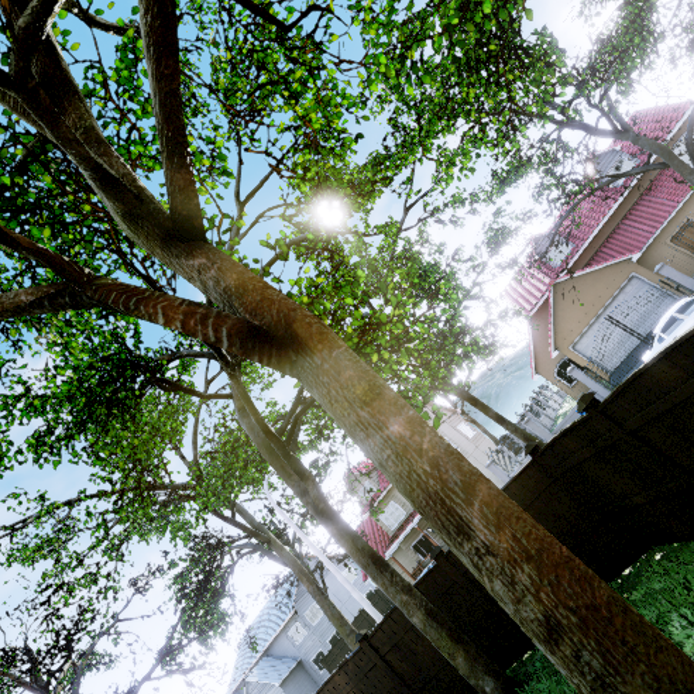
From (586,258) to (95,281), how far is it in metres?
33.8

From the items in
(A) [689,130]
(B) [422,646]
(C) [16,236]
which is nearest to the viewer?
(C) [16,236]

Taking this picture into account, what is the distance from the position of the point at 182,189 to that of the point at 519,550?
135 inches

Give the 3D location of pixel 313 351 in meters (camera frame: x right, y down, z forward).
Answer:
(-0.24, 0.04, 3.10)

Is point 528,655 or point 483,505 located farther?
point 528,655

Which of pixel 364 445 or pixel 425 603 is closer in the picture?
pixel 364 445

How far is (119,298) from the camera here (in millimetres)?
3327

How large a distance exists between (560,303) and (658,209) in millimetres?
8523

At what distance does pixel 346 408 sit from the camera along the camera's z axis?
294cm

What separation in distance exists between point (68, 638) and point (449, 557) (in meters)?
16.4

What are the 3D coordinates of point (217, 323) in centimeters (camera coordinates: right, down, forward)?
(-93, -17, 319)

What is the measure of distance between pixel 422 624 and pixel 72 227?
374 inches

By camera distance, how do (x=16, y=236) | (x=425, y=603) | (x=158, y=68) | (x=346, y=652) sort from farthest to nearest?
(x=346, y=652) → (x=425, y=603) → (x=158, y=68) → (x=16, y=236)

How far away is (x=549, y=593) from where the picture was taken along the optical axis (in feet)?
7.55

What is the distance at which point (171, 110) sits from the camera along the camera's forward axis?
11.5 feet

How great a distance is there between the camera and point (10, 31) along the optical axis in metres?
2.84

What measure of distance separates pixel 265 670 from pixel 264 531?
20174 mm

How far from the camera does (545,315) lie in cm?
3297

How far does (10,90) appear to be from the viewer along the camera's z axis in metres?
3.02

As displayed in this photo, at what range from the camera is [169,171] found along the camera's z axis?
3.55 m

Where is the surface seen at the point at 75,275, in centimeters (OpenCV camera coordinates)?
(-205, -54, 330)

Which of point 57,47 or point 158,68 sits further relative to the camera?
point 57,47

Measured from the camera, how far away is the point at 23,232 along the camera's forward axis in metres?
5.79
